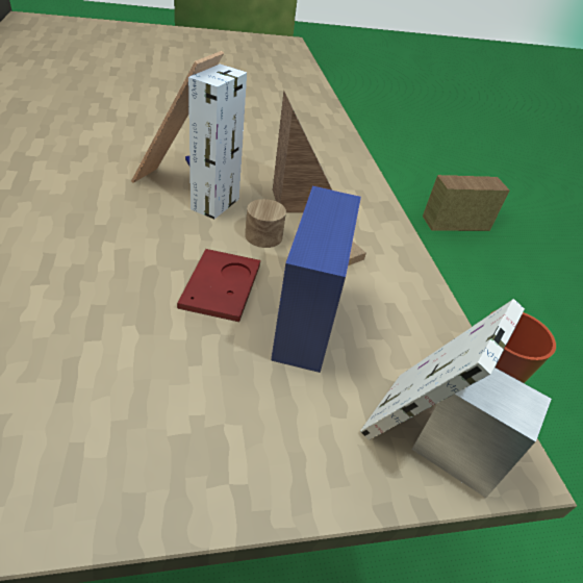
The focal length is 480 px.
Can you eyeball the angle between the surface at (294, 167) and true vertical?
0 degrees
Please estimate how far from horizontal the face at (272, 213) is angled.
0 degrees
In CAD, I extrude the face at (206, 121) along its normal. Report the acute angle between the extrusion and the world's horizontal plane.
0 degrees
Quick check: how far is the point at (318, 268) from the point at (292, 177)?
0.309 m
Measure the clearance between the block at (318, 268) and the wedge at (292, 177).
0.153 m
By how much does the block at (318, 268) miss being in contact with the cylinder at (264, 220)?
0.071 m
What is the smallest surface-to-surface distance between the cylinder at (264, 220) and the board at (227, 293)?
0.039 m
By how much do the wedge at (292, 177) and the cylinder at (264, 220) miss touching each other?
0.041 m
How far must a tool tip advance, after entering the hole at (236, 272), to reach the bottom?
0.005 m
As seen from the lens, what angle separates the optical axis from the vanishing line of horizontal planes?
42 degrees
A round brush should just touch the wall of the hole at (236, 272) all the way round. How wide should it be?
0.038 m
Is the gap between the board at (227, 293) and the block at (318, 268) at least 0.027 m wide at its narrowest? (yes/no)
Yes
